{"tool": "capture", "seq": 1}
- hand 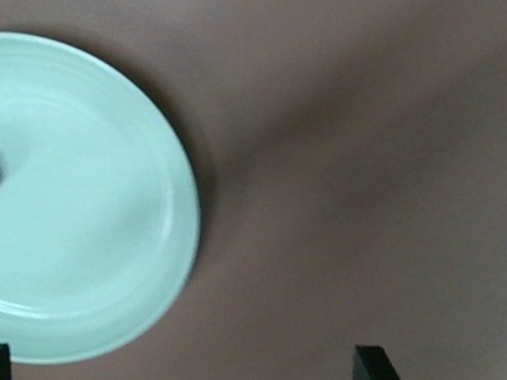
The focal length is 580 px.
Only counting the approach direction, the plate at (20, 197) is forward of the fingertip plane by 0.171m.
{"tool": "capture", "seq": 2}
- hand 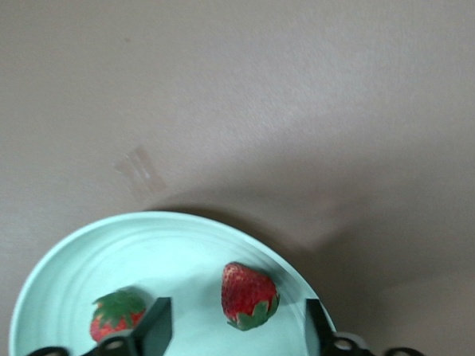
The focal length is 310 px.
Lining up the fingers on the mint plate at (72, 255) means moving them 0.098m to the left and 0.025m up.
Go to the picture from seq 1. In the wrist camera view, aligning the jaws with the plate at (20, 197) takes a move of 0.106m to the left and 0.014m up.
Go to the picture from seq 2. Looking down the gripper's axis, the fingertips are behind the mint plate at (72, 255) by 0.018m.
